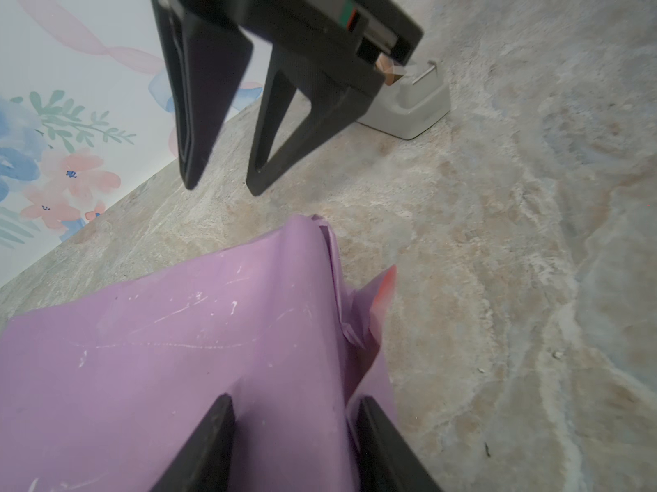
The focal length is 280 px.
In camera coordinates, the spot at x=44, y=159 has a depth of 37.0 cm.
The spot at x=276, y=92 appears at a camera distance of 15.3 cm.
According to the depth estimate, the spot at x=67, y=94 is 35.4 cm from the camera.
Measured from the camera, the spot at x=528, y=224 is 18.7 cm away.
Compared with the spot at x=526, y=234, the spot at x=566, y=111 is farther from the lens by 4.8 cm.
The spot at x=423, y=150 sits 25.6 cm from the camera.
